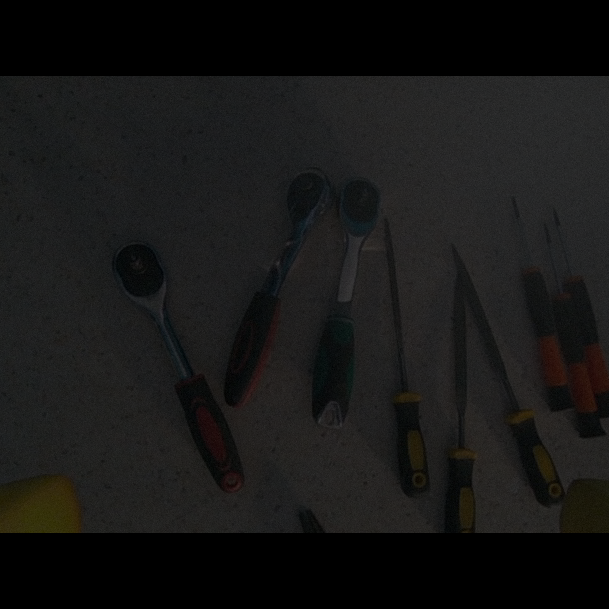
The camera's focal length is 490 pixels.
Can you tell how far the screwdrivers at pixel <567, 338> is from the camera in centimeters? 31.6 cm
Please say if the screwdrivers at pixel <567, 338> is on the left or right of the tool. Right
